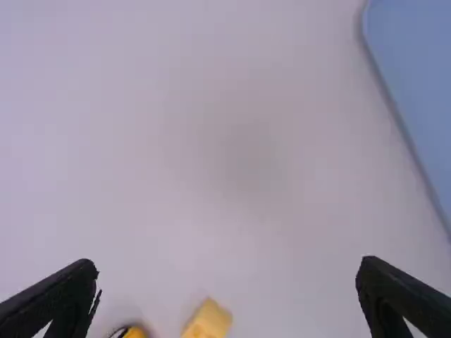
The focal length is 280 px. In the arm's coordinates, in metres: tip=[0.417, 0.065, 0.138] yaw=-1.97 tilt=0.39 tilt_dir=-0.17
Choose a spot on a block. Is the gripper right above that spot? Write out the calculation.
Block: at (209, 322)
Where the gripper would land: (246, 195)
Gap right in the picture ≈ -0.038 m
Gap up in the picture ≈ -0.127 m
Picture right, in the arm's axes = (cos(yaw), sin(yaw)) = (cos(-1.97), sin(-1.97)) = (-0.389, -0.921)
Picture up, in the arm's axes = (-sin(yaw), cos(yaw)) = (0.921, -0.389)
Move = gap right × picture right + gap up × picture up = -0.038 × (-0.389, -0.921) + (-0.127) × (0.921, -0.389) = (-0.102, 0.084) m
New position = tip + move = (0.417, 0.065) + (-0.102, 0.084) = (0.315, 0.149) m
Distance to move = √((-0.102)² + 0.084²) = 0.132 m
Lined up (within 0.02 m)? 0.132 ≥ 0.02, so no
